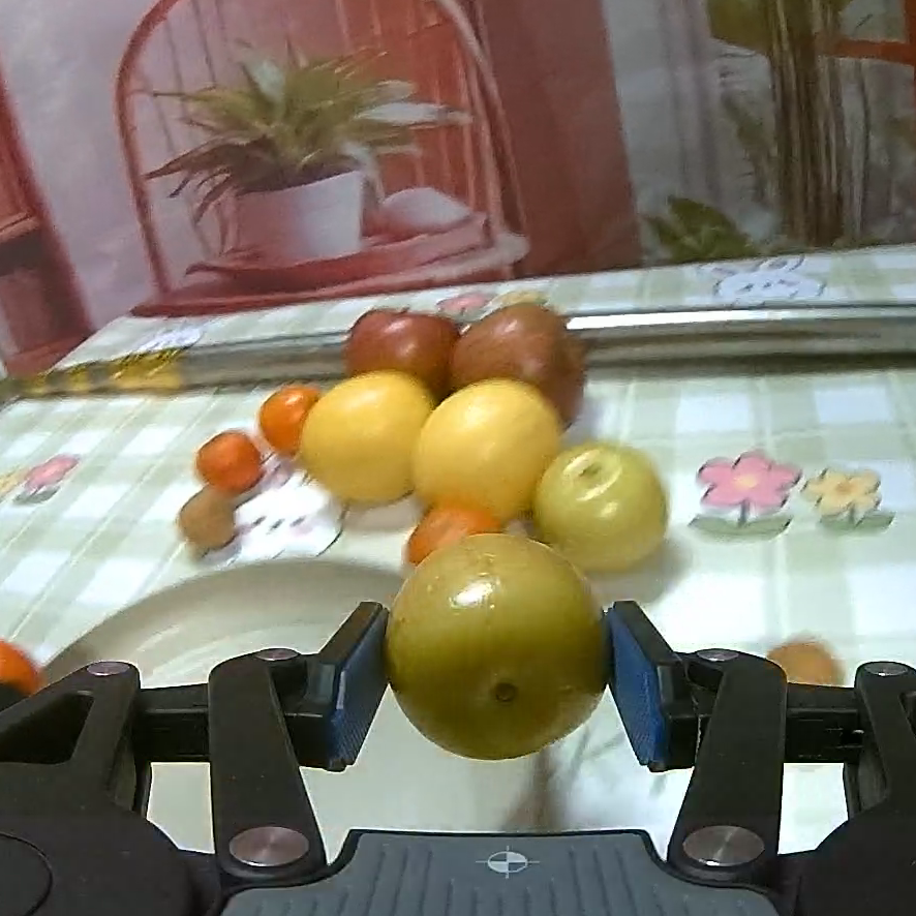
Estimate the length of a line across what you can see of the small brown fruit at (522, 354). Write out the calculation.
Physical span ≈ 5.7 cm
Edges: (461, 335), (583, 373)
Span in the image = sqrt((583 - 461)^2 + (373 - 335)^2) = 128 px
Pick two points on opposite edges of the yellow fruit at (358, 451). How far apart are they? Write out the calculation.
Physical span ≈ 5.8 cm
Edges: (345, 502), (380, 371)
Span in the image = sqrt((380 - 345)^2 + (502 - 371)^2) = 136 px
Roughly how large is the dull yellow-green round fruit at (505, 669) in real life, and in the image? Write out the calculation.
Physical span ≈ 4.0 cm
Edges: (444, 547), (544, 745)
Span in the image = sqrt((544 - 444)^2 + (745 - 547)^2) = 222 px
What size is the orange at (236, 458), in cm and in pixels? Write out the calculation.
Physical span ≈ 3.2 cm
Edges: (205, 482), (256, 444)
Span in the image = sqrt((256 - 205)^2 + (482 - 444)^2) = 64 px
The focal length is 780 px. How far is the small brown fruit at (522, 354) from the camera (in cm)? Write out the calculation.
Distance = focal length * physical span / span in the image = 780 * 5.7 / 128 = 34.7 cm
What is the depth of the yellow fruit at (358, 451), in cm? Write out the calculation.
Distance = focal length * physical span / span in the image = 780 * 5.8 / 136 = 33.3 cm
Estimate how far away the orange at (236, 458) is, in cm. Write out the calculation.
Distance = focal length * physical span / span in the image = 780 * 3.2 / 64 = 39.0 cm
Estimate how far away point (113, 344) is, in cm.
63.6
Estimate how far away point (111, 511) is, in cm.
38.7
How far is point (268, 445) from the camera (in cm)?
38.5
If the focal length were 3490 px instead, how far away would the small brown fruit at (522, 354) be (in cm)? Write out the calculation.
Distance = focal length * physical span / span in the image = 3490 * 5.7 / 128 = 155.4 cm
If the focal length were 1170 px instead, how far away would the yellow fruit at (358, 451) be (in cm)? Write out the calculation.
Distance = focal length * physical span / span in the image = 1170 * 5.8 / 136 = 49.9 cm
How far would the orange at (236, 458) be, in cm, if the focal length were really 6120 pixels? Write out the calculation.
Distance = focal length * physical span / span in the image = 6120 * 3.2 / 64 = 306.0 cm
